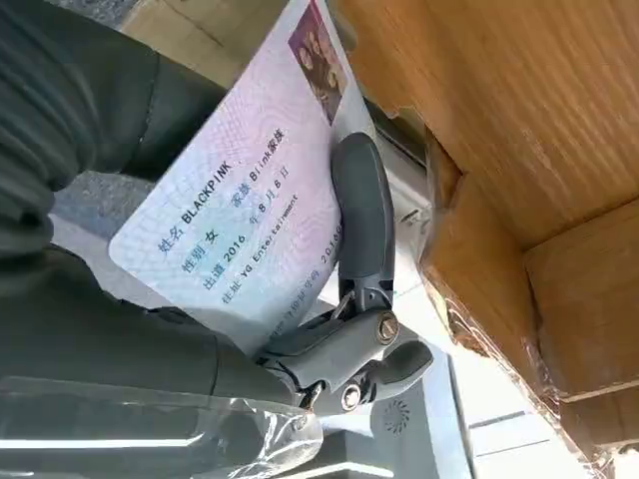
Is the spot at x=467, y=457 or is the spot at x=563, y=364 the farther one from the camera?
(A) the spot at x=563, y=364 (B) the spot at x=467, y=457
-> B
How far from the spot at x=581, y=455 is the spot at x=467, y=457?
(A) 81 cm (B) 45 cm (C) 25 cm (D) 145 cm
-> D
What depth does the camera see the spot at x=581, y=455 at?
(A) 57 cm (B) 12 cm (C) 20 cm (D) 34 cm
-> B
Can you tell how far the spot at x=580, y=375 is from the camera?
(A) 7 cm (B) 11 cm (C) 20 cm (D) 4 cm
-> B
